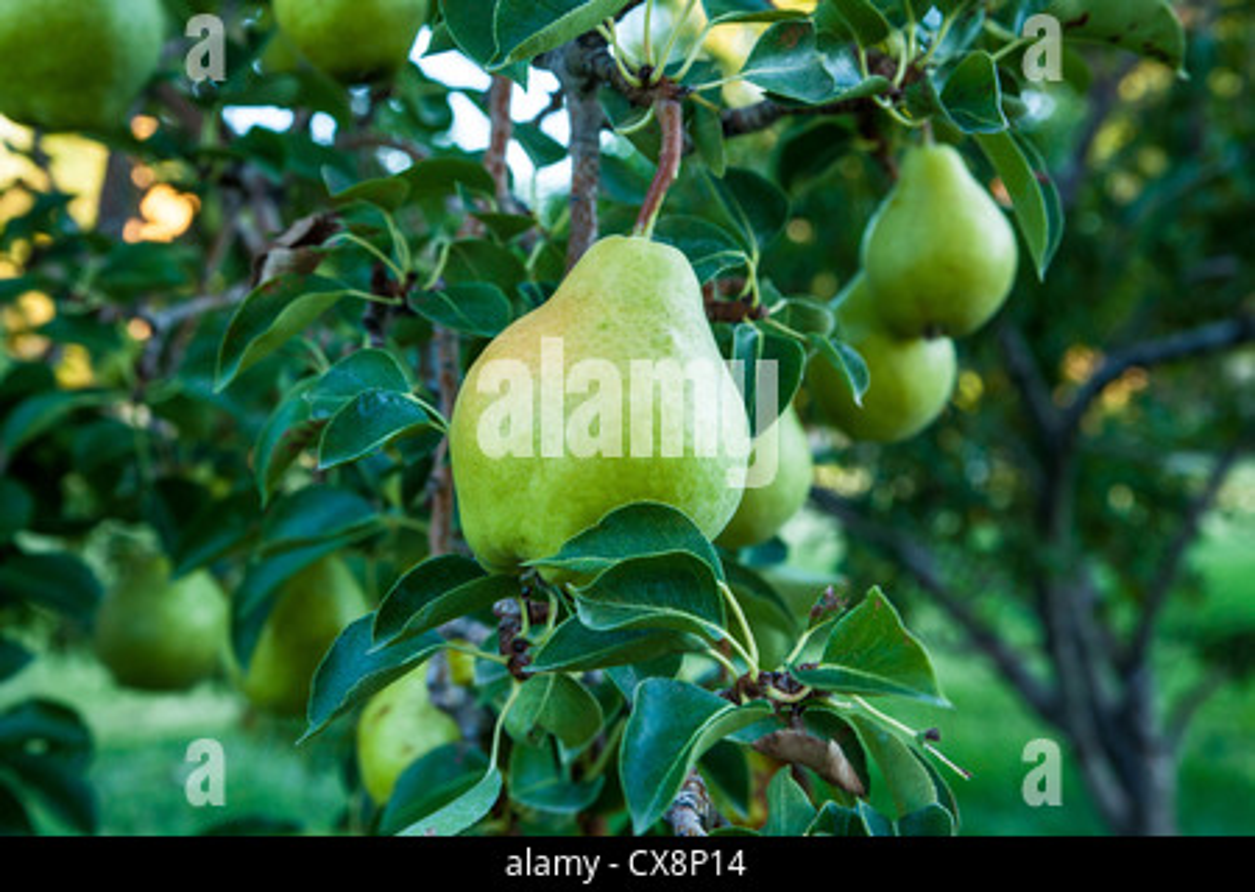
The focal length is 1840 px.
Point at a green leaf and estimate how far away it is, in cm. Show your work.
Location: (634, 539)
Endpoints: (528, 564), (701, 533)
Apparent size = sqrt((701 - 528)^2 + (564 - 533)^2) = 176 px
Actual size: about 4.2 cm
Distance = focal length * actual size / apparent size = 1840 * 4.2 / 176 = 43.9 cm
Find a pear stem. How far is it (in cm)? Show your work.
Location: (665, 163)
Endpoints: (648, 235), (676, 98)
Apparent size = sqrt((676 - 648)^2 + (235 - 98)^2) = 140 px
Actual size: about 3.9 cm
Distance = focal length * actual size / apparent size = 1840 * 3.9 / 140 = 51.3 cm
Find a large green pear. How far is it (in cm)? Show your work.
Location: (598, 411)
Endpoints: (469, 544), (701, 294)
Apparent size = sqrt((701 - 469)^2 + (544 - 294)^2) = 341 px
Actual size: about 8.6 cm
Distance = focal length * actual size / apparent size = 1840 * 8.6 / 341 = 46.4 cm
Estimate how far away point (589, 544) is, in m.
0.443
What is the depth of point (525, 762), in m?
0.622
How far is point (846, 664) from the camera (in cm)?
45.9
